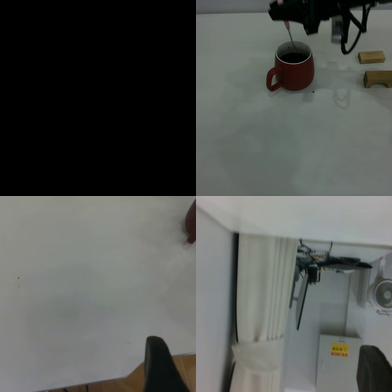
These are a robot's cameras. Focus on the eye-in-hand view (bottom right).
Find the distance between point [309, 343] and point [381, 324]. In m, please.

approx 0.92 metres

Of the two, point [227, 241] and point [309, 343], which is closest to the camera?

Point [227, 241] is in front.

Need depth of point [305, 348] from the camera. In m, please.

Depth: 3.24 metres.

Kindly provide the distance between point [255, 318] and point [280, 273]. In m, please.

About 0.16 metres apart.

How much distance separates the camera from point [357, 344] (m)?

3.14 metres, roughly.

Tell me whether point [381, 324] is closer to the camera than point [255, 318]. (yes/no)

No

